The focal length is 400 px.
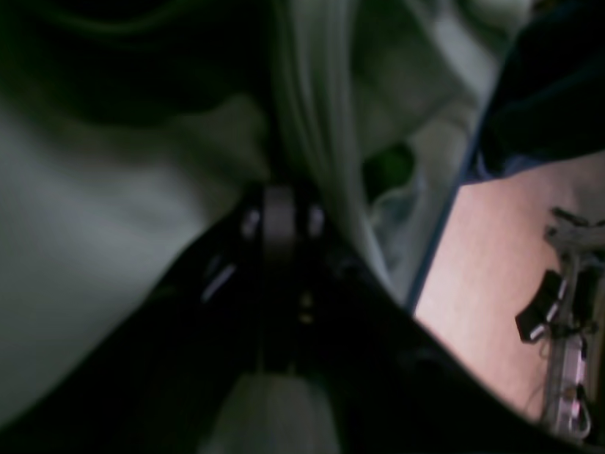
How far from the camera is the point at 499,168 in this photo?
35.20 inches

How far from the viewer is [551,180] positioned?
6.169 ft

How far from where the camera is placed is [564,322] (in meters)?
1.657

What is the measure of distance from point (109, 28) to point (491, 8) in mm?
181

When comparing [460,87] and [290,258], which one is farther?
[460,87]

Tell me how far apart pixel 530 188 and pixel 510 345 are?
2.238 ft

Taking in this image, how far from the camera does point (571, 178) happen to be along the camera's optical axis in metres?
1.987

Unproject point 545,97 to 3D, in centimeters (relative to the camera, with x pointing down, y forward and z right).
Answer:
(-22.8, 73.5, 42.6)

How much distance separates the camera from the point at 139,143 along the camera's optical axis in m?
0.140

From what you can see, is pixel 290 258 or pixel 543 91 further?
pixel 543 91

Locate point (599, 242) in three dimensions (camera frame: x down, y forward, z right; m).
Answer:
(0.066, 1.708, 1.220)

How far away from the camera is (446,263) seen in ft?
4.598

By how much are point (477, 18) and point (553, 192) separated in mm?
1971

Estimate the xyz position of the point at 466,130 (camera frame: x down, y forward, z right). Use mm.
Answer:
(-43, 185, 73)

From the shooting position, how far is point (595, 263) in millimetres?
1802

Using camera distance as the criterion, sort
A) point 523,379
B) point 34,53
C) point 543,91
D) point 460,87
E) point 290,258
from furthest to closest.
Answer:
point 523,379 > point 543,91 > point 460,87 > point 34,53 > point 290,258

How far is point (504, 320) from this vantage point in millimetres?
1544

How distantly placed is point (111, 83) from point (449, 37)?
14.9 cm

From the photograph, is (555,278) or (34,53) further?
(555,278)

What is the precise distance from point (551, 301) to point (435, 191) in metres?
1.781

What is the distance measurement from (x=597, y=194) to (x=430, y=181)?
2.419 meters

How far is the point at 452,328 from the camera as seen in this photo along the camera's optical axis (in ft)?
4.514

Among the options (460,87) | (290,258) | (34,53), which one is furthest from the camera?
(460,87)
